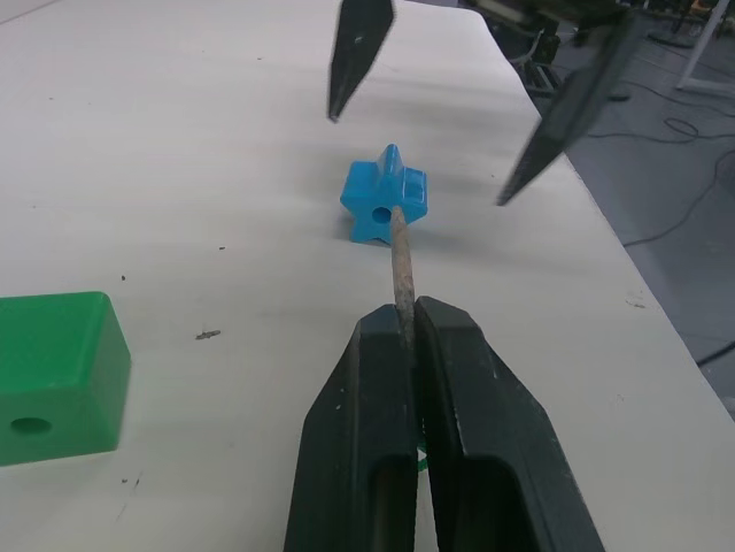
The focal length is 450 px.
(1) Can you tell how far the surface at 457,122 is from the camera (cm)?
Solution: Approximately 28.6 cm.
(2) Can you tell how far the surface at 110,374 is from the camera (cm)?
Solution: Approximately 11.1 cm.
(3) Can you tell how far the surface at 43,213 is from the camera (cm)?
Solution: Approximately 17.6 cm.
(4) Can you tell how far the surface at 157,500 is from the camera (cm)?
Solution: Approximately 10.4 cm.
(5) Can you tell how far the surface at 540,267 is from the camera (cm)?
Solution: Approximately 18.7 cm.
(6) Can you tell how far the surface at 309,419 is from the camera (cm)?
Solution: Approximately 7.1 cm.
